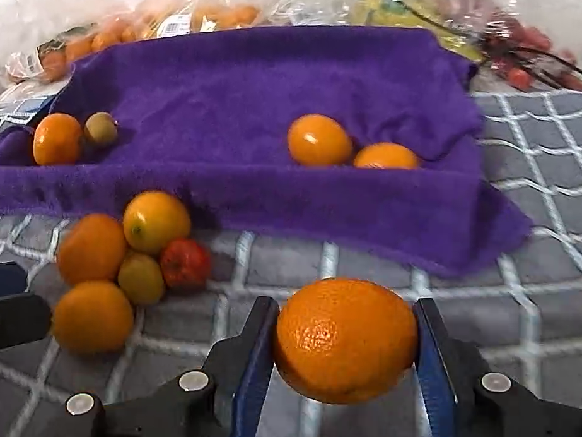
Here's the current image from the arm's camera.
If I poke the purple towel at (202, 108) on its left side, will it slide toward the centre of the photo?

yes

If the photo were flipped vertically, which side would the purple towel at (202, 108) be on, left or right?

left

